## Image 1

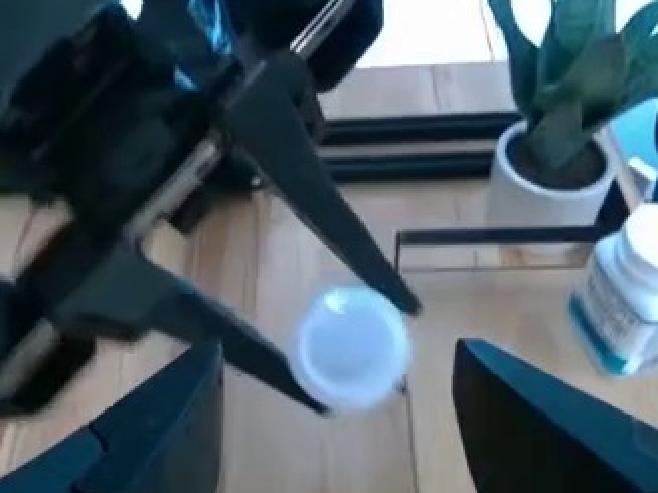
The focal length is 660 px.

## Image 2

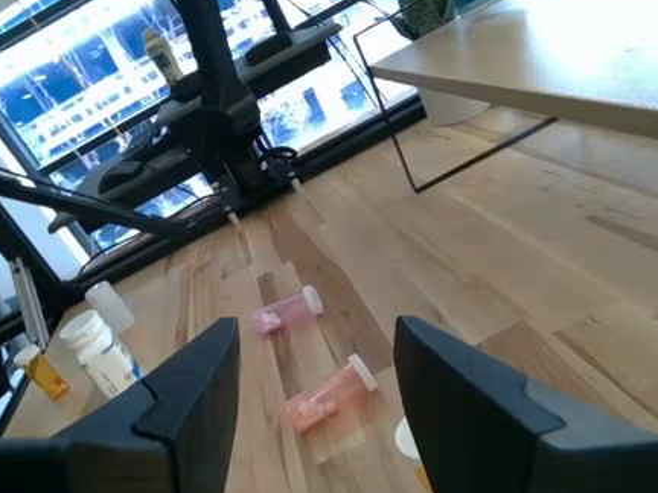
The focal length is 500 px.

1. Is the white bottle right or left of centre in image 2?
left
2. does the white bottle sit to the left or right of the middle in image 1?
right
